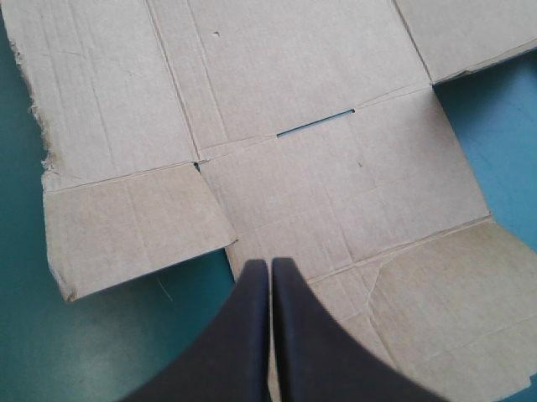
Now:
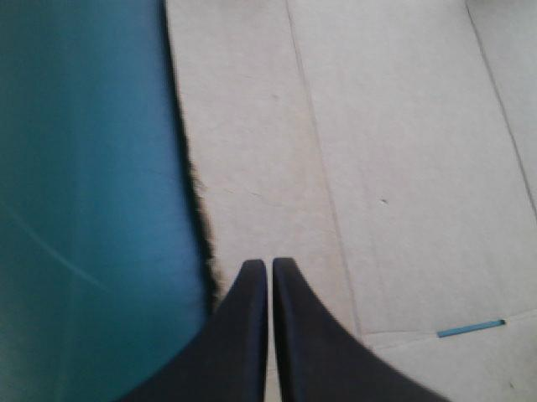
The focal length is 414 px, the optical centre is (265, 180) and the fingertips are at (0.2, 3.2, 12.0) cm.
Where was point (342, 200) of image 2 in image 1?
[172, 43]
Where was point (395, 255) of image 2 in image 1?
[229, 77]
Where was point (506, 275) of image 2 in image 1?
[355, 68]
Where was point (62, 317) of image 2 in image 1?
out of view
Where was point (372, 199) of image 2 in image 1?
[203, 34]
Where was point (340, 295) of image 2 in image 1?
[175, 122]
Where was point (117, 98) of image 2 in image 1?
out of view
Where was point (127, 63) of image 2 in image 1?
out of view
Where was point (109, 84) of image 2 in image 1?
out of view
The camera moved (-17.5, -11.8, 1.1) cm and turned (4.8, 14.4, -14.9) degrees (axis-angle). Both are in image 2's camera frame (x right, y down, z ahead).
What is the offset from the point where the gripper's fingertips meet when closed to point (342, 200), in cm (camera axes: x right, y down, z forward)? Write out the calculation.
In image 1: (172, 43)
Lens distortion: small
Without the rotation = (172, 43) rotated by (-4.8, -14.4, 14.9) degrees = (97, 37)
Shift in x = 97 − 342 = -245 px
Pixels from centre = 97 − 265 = -168 px
Depth = (focal length × move right − pixels from centre × move ahead) ÷ shift = (414 × (-17.5) − (-168) × 1.1) ÷ (-245) = (-7245 − (-184.8)) ÷ (-245) = -7060.2 ÷ (-245) = 28.8 cm
Right of the camera = (x − centre x) × depth ÷ focal length = (342 − 265) × 28.8 ÷ 414 = 5.4 cm
Down from the camera = (y − centre y) × depth ÷ focal length = (200 − 180) × 28.8 ÷ 414 = 1.4 cm
Offset = (right, down, depth) − fingertips = (5.4, 1.4, 28.8) − (0.2, 3.2, 12.0) = (5.2, -1.8, 16.8) cm
Is that point where the fingertips would close? no
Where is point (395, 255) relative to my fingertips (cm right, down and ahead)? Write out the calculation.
In image 1: (229, 77)
Lens distortion: small
Without the rotation = (229, 77) rotated by (-4.8, -14.4, 14.9) degrees = (147, 89)
Shift in x = 147 − 395 = -248 px
Pixels from centre = 147 − 265 = -118 px
Depth = (focal length × move right − pixels from centre × move ahead) ÷ shift = (414 × (-17.5) − (-118) × 1.1) ÷ (-248) = (-7245 − (-129.8)) ÷ (-248) = -7115.2 ÷ (-248) = 28.7 cm
Right of the camera = (x − centre x) × depth ÷ focal length = (395 − 265) × 28.7 ÷ 414 = 9.0 cm
Down from the camera = (y − centre y) × depth ÷ focal length = (255 − 180) × 28.7 ÷ 414 = 5.2 cm
Offset = (right, down, depth) − fingertips = (9.0, 5.2, 28.7) − (0.2, 3.2, 12.0) = (8.8, 2.0, 16.7) cm
Is that point where the fingertips would close? no
